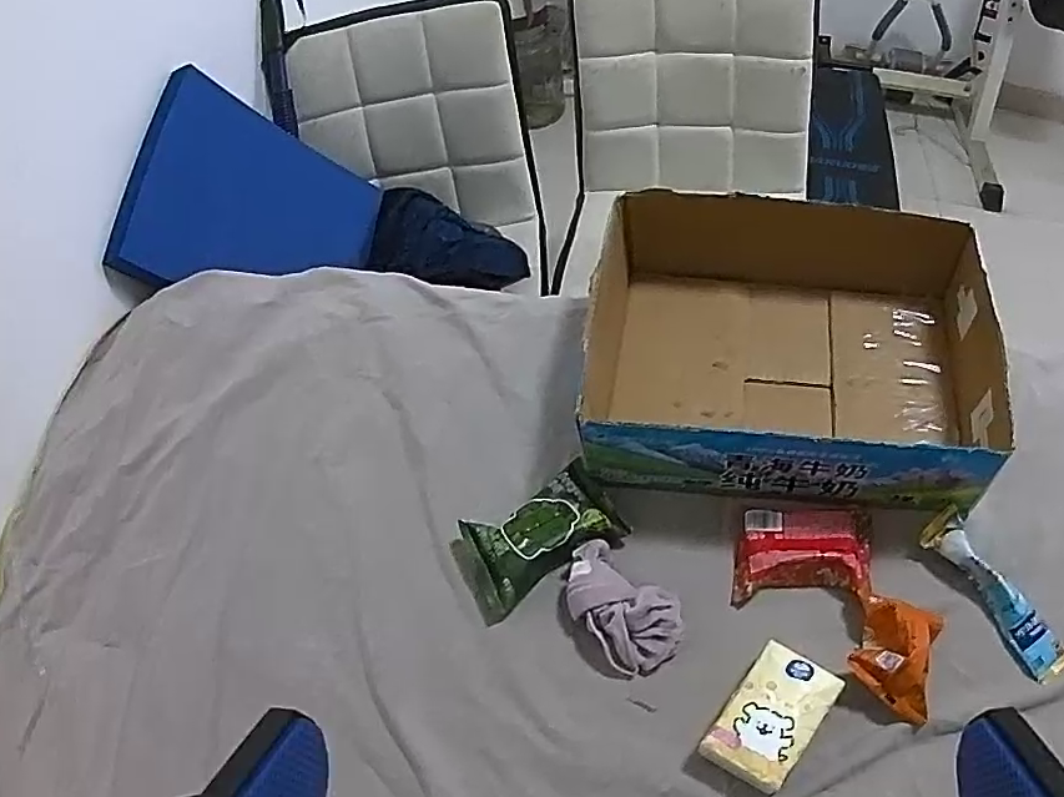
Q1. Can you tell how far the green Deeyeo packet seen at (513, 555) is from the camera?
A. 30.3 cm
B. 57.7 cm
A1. B

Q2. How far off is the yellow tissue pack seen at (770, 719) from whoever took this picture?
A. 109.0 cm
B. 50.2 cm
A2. B

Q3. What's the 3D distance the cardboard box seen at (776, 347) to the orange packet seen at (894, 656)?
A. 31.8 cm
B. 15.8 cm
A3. A

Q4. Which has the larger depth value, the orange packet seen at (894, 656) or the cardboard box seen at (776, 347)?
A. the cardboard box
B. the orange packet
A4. A

